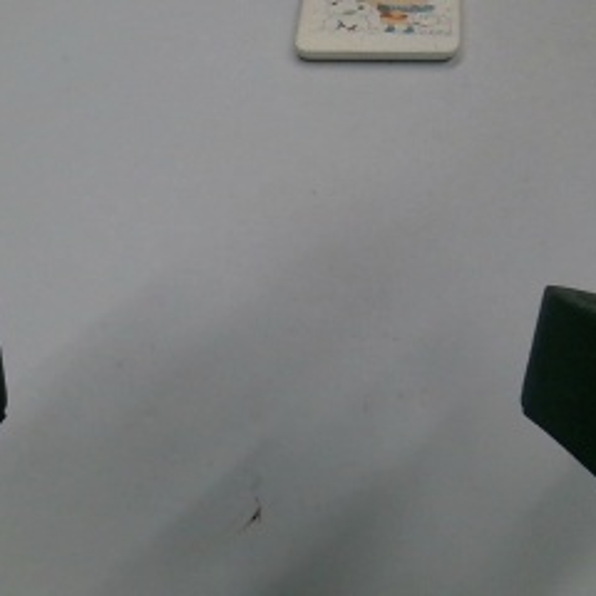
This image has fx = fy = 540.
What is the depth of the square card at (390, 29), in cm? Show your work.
Physical span ≈ 5.6 cm
Opposite edges: (299, 29), (458, 29)
Apparent span = 458 - 299 = 159 px
Depth = focal length × physical span / apparent span = 540 × 5.6 / 159 = 19.0 cm
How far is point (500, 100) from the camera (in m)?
0.178
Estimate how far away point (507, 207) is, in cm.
16.0
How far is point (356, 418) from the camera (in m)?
0.139
